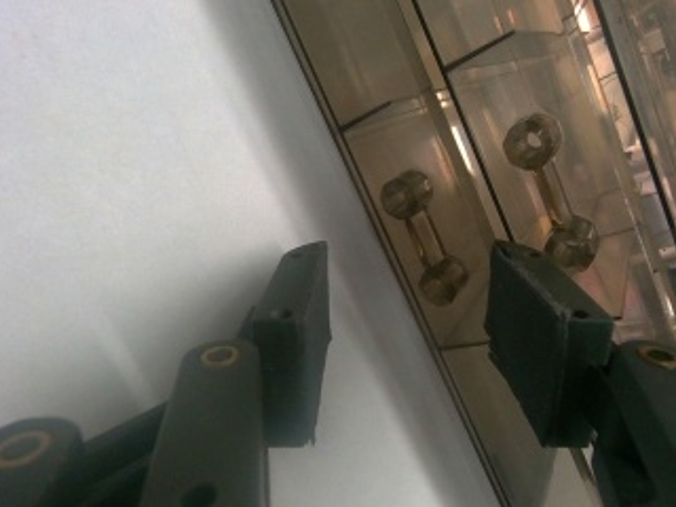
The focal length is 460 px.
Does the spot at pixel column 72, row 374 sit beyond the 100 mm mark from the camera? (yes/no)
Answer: No
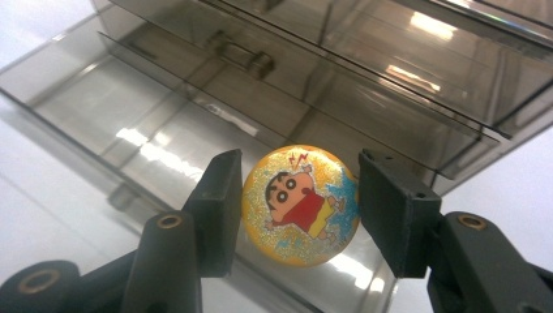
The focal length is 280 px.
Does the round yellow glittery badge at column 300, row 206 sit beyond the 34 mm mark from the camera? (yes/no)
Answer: Yes
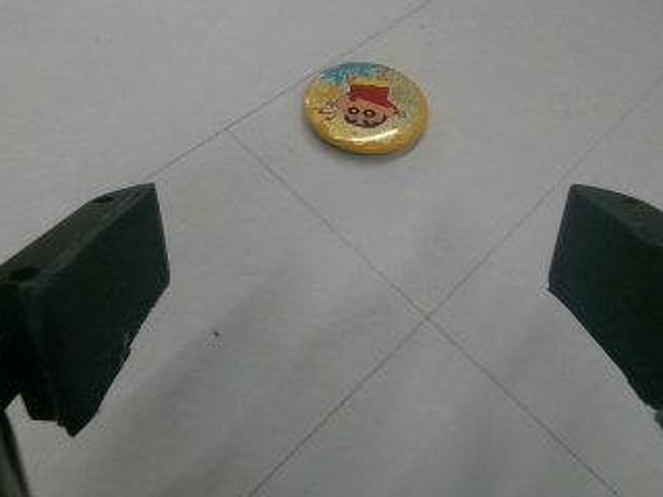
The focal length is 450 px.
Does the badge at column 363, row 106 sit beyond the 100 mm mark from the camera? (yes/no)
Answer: Yes
